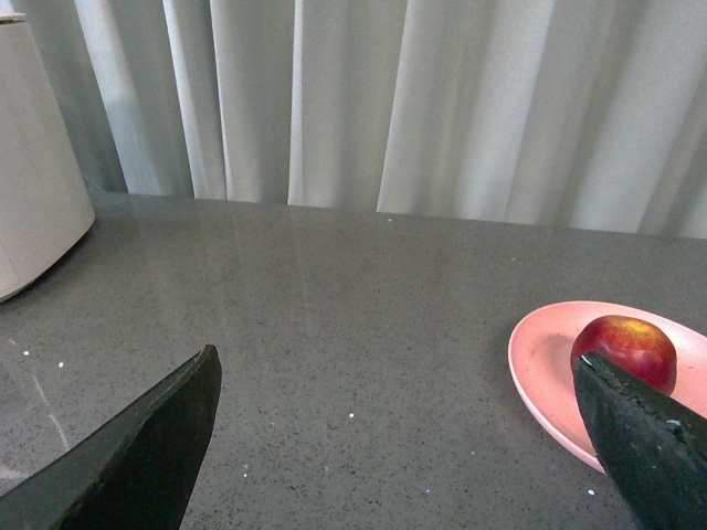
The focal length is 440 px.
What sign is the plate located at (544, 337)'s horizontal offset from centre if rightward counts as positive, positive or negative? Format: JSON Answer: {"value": "positive"}
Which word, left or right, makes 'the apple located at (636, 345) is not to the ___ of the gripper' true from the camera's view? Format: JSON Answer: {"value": "left"}
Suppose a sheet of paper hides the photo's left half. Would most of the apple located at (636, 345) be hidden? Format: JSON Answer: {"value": "no"}
